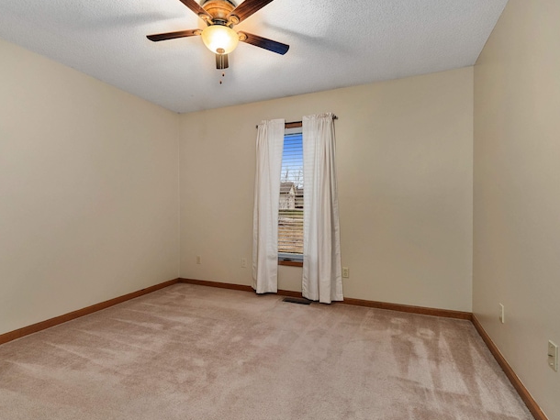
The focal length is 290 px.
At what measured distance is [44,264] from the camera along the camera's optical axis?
2702mm

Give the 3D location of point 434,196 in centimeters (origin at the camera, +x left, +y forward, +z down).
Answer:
(-163, 309, -14)

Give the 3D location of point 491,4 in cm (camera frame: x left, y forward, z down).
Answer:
(-146, 204, -143)

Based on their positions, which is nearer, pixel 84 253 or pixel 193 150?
pixel 84 253

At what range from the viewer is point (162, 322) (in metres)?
2.89

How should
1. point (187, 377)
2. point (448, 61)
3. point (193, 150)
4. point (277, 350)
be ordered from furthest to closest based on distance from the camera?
point (193, 150)
point (448, 61)
point (277, 350)
point (187, 377)

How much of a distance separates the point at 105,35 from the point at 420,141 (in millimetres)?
3132

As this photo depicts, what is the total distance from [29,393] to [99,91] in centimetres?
290

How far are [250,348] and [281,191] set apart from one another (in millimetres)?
2039

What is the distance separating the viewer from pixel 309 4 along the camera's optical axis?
2045 millimetres

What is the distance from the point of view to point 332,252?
345 cm

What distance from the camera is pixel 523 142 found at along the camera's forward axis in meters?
1.77

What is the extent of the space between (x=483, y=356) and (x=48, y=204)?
395cm

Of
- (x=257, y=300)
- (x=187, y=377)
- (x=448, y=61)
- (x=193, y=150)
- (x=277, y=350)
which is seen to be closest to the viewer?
(x=187, y=377)

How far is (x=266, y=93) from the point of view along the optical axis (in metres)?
3.64

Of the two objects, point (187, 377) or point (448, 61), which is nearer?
point (187, 377)

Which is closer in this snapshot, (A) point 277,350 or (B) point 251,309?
(A) point 277,350

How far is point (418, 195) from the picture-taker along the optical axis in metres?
3.16

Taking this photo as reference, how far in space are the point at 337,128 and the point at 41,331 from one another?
3.65 m

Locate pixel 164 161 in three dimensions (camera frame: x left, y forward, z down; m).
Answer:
(1.65, 4.17, -0.69)

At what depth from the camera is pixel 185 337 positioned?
2.55 meters

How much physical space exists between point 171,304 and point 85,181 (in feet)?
5.45

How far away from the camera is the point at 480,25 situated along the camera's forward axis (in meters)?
2.28
